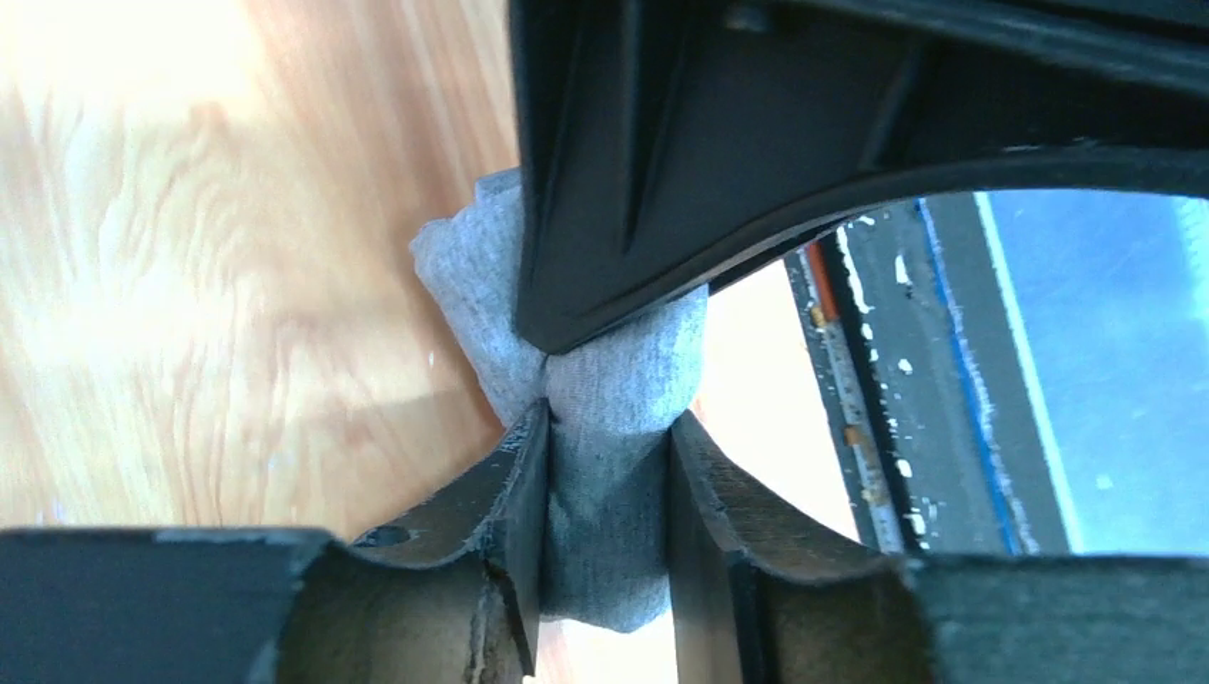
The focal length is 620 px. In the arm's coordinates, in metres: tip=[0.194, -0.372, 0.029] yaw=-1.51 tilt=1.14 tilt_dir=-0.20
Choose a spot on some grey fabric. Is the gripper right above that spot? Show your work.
Grey fabric: at (619, 385)
Spot straight below the gripper: (567, 424)
Error right in the picture ≈ -0.011 m (as if seen from straight overhead; perspective puts the point's pixel right of the landing spot)
Error up in the picture ≈ 0.006 m
Picture right, in the arm's axes = (cos(yaw), sin(yaw)) = (cos(-1.51), sin(-1.51)) = (0.061, -0.998)
Picture up, in the arm's axes = (-sin(yaw), cos(yaw)) = (0.998, 0.061)
Move = error right · picture right + error up · picture up = -0.011 · (0.061, -0.998) + 0.006 · (0.998, 0.061) = (0.005, 0.011) m
New position = tip + move = (0.194, -0.372) + (0.005, 0.011) = (0.199, -0.361) m
Length of the move = √(0.005² + 0.011²) = 0.012 m
Lined up (within 0.02 m)? 0.012 < 0.02, so yes
